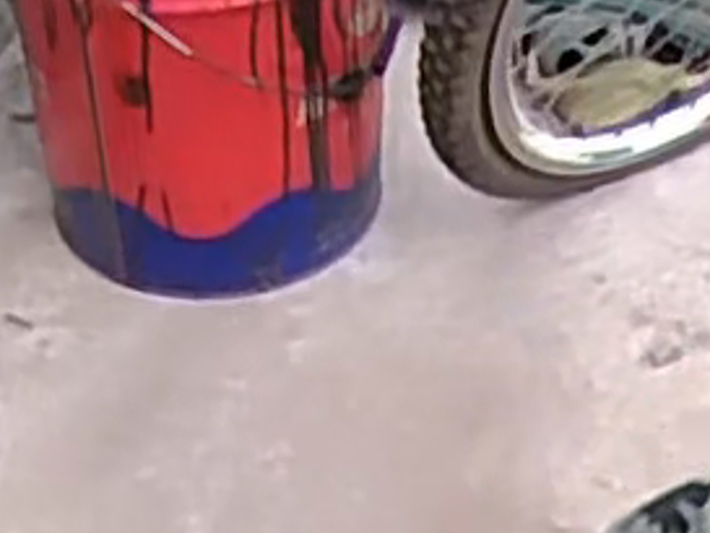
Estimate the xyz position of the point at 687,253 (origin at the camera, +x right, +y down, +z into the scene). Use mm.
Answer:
(267, -11, 1279)

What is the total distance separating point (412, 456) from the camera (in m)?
1.099

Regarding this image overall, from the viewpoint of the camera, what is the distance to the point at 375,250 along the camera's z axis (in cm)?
126.1

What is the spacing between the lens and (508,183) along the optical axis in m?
1.181

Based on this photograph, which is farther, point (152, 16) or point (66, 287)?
point (66, 287)

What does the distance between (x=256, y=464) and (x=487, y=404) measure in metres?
0.177

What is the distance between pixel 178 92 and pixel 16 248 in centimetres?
25.8

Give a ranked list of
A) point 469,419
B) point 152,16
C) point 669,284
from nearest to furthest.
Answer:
point 152,16, point 469,419, point 669,284

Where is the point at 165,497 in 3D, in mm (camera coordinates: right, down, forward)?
(-128, 156, 1064)

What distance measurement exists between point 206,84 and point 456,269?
0.937ft

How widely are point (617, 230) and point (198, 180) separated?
1.185 ft

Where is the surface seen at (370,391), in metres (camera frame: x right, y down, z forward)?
(0.011, 0.090, 1.145)

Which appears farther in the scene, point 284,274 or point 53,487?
point 284,274

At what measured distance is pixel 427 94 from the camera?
1.035 metres

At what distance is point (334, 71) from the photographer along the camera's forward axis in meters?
1.143

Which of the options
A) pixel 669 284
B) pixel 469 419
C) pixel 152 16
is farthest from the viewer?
pixel 669 284

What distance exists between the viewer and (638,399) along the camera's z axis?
113.6cm

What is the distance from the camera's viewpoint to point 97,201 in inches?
46.03

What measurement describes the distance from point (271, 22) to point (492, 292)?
30.2 cm

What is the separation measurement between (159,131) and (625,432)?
1.268 feet

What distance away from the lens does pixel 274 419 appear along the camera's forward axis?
1120mm

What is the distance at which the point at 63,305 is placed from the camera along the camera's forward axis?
1201mm
